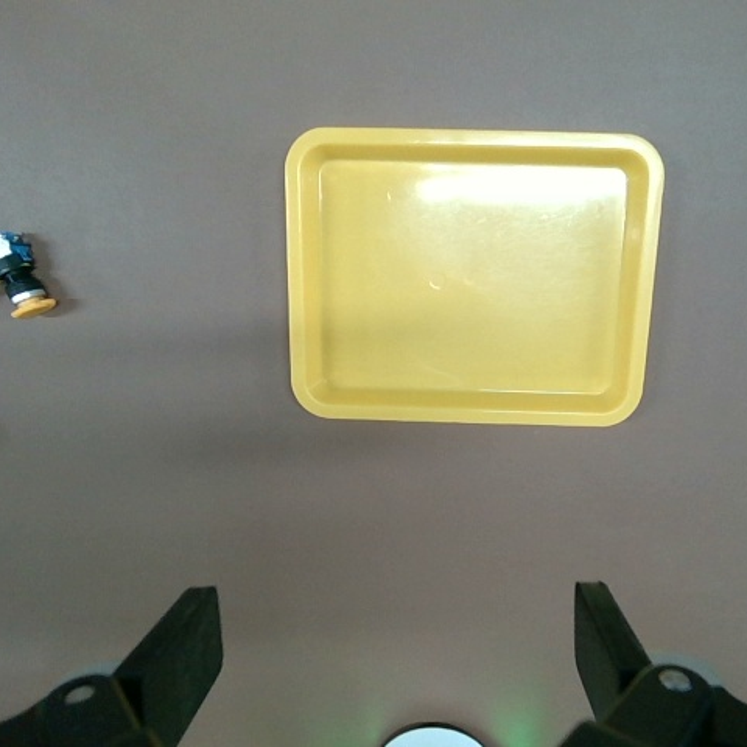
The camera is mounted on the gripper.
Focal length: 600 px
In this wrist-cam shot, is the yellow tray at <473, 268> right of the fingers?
yep

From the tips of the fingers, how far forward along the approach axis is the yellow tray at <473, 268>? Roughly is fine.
17 in from the fingertips.

